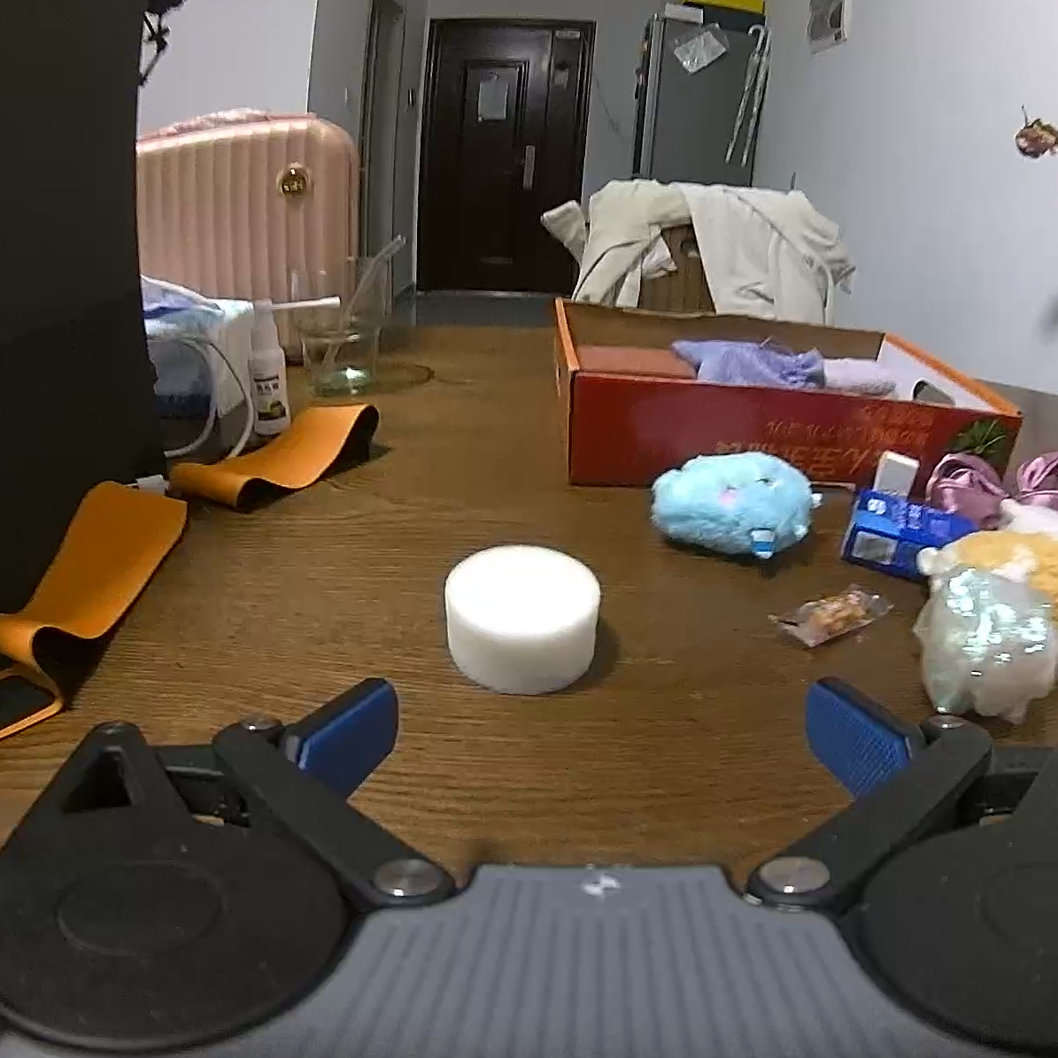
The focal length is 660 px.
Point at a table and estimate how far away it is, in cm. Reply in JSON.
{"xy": [466, 498], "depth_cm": 37.2}
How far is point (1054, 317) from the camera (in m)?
0.982
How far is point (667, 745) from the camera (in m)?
0.226
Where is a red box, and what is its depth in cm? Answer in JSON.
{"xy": [784, 427], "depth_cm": 38.8}
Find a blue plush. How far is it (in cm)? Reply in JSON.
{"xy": [731, 502], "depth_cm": 32.5}
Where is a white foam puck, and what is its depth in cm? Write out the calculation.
Position in the image: (522, 617)
Edge pixels: (444, 611), (597, 628)
Apparent size = sqrt((597 - 444)^2 + (628 - 611)^2) = 154 px
Real size ≈ 5.7 cm
Distance = focal length * real size / apparent size = 660 * 5.7 / 154 = 24.4 cm
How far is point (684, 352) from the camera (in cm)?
53.5
